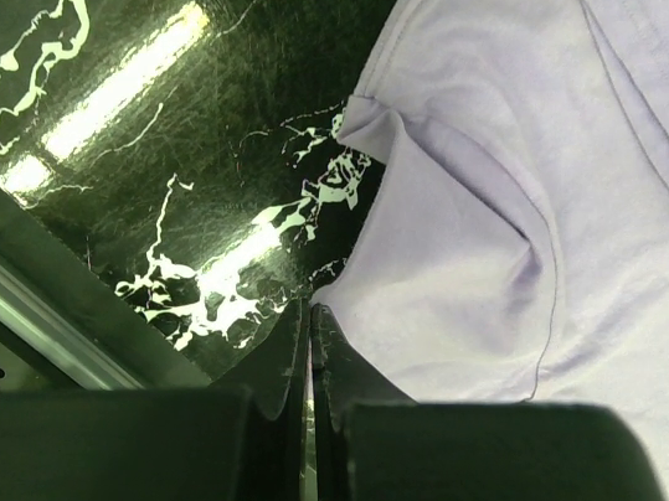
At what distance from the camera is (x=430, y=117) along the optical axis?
8.97 inches

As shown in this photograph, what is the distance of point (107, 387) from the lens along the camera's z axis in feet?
0.820

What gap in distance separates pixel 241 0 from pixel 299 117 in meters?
0.053

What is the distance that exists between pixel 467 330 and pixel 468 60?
135 millimetres

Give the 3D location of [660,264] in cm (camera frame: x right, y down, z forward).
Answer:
(18.4, 0.8, 27.7)

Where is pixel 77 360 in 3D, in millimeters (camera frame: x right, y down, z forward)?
(-133, 57, 244)

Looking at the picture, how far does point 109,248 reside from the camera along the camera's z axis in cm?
22.7

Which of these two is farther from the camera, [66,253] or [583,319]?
[583,319]

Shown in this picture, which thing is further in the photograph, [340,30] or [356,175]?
[356,175]

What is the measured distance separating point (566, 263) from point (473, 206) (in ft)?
0.242

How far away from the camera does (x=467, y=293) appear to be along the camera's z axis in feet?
0.824

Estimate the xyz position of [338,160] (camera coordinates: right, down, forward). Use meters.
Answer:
(0.002, -0.043, 0.231)

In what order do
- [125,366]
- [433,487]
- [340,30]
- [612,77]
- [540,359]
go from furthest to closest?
1. [540,359]
2. [125,366]
3. [612,77]
4. [340,30]
5. [433,487]

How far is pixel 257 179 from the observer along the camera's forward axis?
227mm

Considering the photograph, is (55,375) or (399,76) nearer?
(399,76)

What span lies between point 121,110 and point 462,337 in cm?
20.2

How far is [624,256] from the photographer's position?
27.2 cm

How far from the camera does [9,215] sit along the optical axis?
217 millimetres

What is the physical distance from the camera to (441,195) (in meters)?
0.229

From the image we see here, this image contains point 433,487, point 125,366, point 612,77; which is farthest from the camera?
point 125,366

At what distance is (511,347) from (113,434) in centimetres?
26.6

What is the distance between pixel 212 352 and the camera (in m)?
0.254

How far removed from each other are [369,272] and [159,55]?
0.441ft
